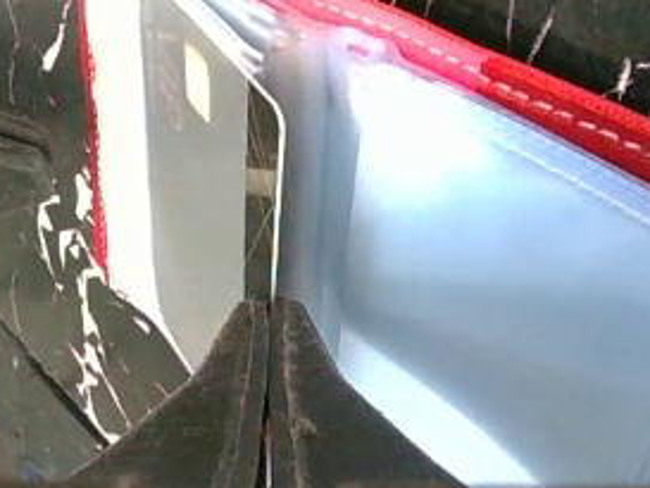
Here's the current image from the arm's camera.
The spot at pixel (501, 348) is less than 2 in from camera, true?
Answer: No.
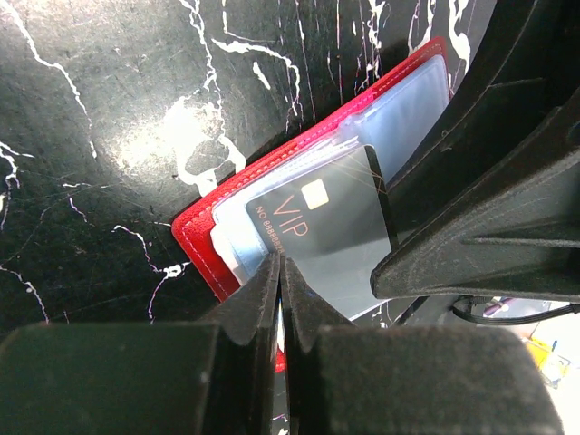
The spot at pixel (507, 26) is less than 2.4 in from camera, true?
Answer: No.
